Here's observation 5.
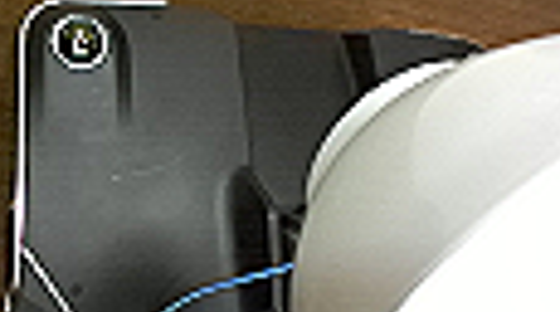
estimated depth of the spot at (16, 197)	371 millimeters
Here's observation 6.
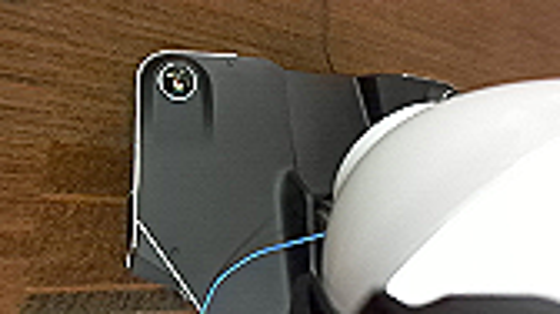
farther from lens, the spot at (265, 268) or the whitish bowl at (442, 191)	the spot at (265, 268)
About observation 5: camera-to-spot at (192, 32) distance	479 millimeters
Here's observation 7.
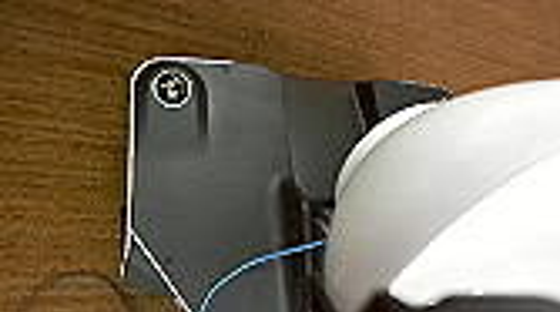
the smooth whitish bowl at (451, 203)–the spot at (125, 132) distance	463 millimeters
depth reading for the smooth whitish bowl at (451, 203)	122 millimeters
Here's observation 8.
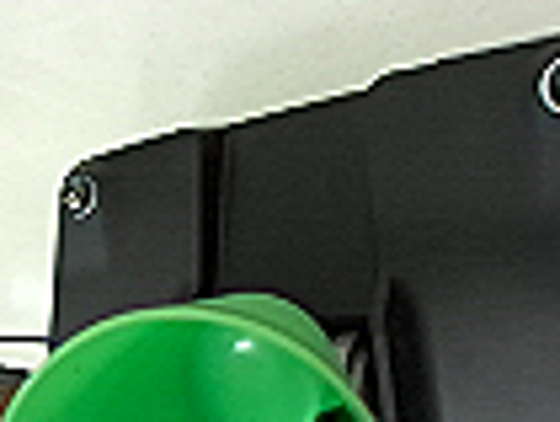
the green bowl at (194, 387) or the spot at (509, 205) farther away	the spot at (509, 205)
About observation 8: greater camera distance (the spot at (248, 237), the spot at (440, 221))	the spot at (248, 237)
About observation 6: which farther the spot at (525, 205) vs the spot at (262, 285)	the spot at (262, 285)
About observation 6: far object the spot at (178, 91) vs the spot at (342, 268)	the spot at (178, 91)
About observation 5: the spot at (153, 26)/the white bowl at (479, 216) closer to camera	the white bowl at (479, 216)
